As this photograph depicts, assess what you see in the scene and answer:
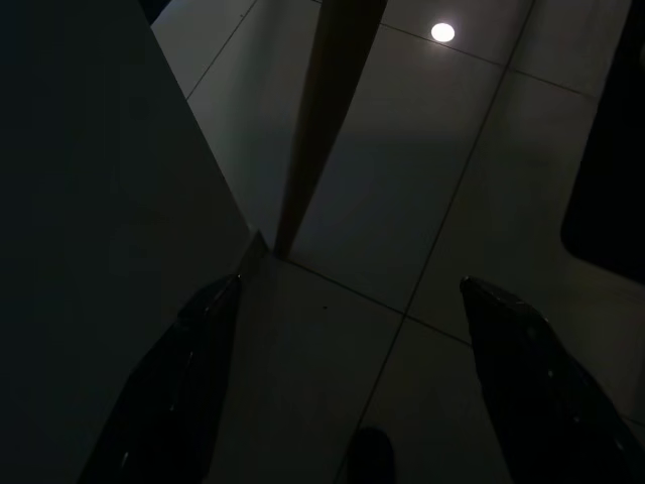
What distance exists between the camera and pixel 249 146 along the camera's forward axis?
2.750ft

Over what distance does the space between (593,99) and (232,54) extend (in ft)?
2.583

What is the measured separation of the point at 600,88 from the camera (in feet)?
2.784

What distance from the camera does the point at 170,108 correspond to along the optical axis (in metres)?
0.360

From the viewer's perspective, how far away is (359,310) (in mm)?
742

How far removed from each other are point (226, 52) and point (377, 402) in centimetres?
80.6

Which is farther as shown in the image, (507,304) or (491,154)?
(491,154)

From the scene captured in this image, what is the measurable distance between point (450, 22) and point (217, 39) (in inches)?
21.04

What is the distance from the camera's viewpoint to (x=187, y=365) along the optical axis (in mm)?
75

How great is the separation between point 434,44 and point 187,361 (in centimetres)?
98.4

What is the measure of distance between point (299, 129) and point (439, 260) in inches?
17.36

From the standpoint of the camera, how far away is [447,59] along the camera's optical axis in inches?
34.94

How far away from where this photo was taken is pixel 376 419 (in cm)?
67.6

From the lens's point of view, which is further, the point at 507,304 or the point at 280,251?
the point at 280,251

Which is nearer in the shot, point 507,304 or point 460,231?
point 507,304

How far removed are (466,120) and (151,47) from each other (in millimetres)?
705

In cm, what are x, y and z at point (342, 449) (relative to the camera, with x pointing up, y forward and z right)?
(-33.8, 66.5, 3.2)

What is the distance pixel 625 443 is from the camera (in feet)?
0.205

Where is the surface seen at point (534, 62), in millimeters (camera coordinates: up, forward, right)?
(396, 874, 461)

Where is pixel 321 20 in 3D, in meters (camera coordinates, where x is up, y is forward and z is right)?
(0.173, 0.312, -0.001)

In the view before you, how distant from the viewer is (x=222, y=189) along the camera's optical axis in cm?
51.6
